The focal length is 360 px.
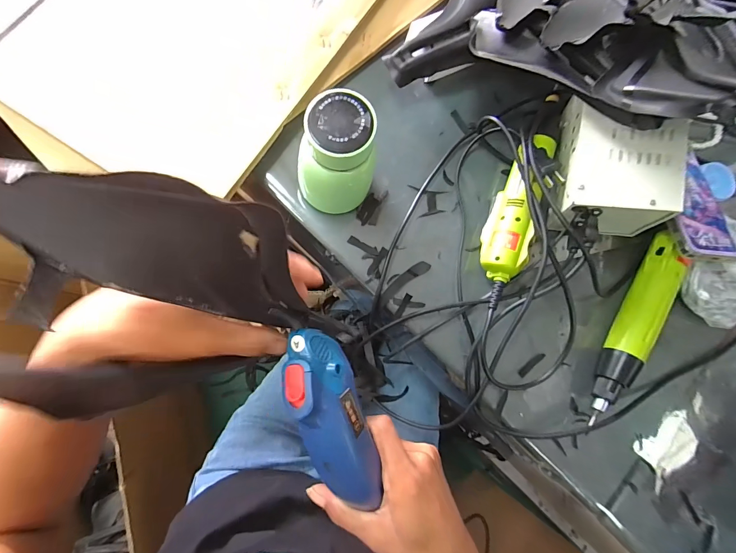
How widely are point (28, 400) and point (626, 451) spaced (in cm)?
55.5

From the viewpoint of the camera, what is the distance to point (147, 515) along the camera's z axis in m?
0.580

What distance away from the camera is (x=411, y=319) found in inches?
16.32

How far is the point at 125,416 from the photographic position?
23.06 inches

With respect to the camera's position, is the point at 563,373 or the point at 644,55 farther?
the point at 563,373

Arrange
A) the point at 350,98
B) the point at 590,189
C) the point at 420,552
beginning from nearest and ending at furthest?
the point at 420,552, the point at 350,98, the point at 590,189

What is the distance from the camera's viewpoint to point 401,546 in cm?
23.0

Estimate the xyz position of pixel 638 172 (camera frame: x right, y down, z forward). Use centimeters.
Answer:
(25.9, -9.9, 36.4)

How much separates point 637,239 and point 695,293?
0.085 m

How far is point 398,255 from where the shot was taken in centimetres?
42.1

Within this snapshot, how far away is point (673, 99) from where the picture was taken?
0.318 metres

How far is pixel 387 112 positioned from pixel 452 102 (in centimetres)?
8.6

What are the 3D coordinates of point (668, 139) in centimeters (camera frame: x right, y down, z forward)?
(28.8, -13.2, 36.6)

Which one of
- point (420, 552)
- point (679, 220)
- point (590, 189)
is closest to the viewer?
point (420, 552)

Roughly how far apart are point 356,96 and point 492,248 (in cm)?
21.6

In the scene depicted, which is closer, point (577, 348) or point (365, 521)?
point (365, 521)

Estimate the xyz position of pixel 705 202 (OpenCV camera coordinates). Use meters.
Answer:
(0.390, -0.085, 0.443)

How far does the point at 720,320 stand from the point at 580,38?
351 mm

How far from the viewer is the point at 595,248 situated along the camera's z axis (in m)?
0.462

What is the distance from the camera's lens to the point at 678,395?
0.445 m

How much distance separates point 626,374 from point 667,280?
0.115 meters

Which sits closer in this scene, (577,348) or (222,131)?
(222,131)

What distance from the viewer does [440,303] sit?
1.372 feet
